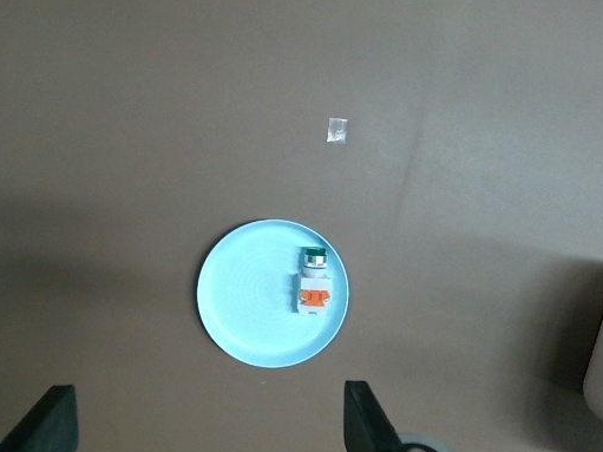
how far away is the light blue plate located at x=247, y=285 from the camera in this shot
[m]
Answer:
Approximately 0.568 metres.
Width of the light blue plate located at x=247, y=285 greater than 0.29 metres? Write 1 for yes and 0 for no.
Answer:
0
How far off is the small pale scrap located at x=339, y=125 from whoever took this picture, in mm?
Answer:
Roughly 551 millimetres from the viewpoint.
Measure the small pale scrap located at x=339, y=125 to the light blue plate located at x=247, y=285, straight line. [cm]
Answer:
About 22.4 centimetres apart.
